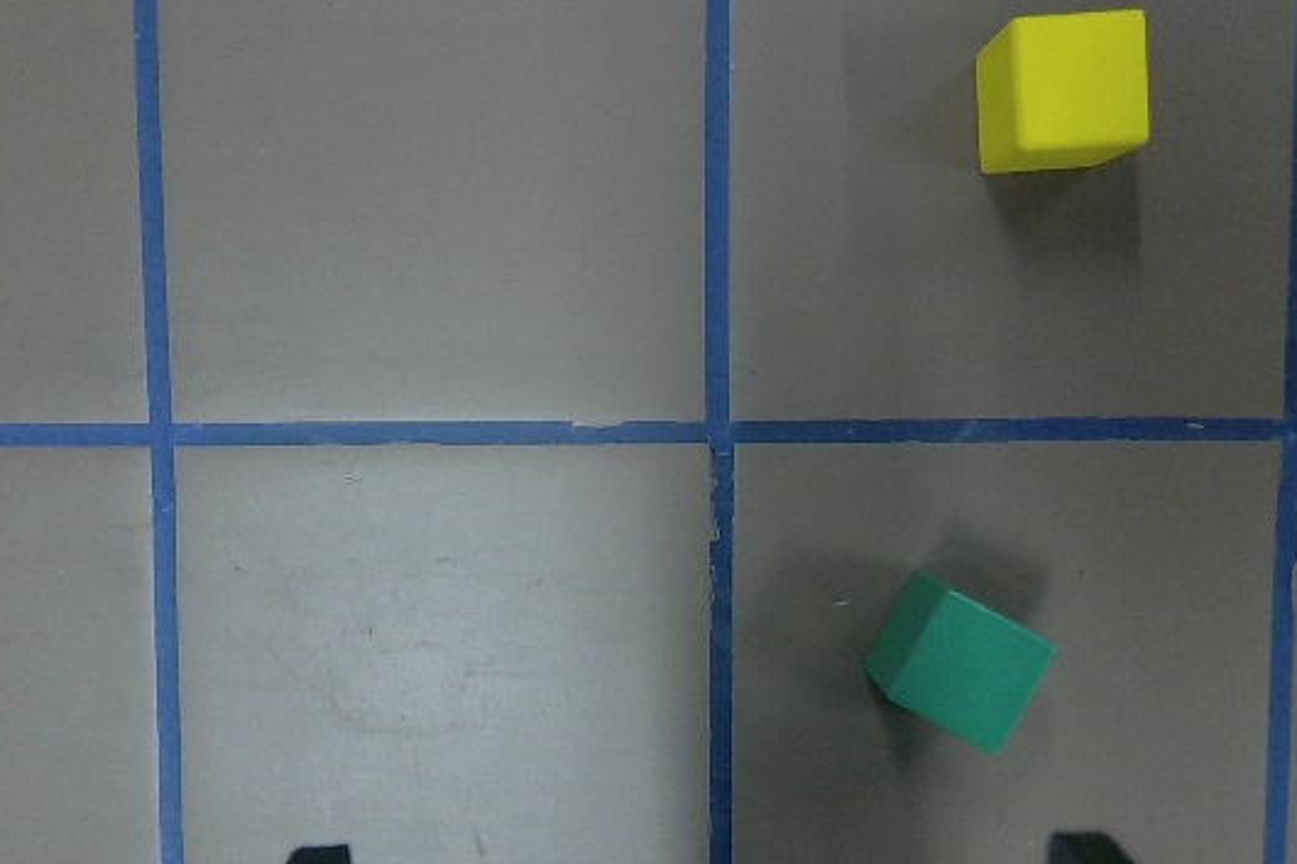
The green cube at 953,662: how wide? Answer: ~2.5 inches
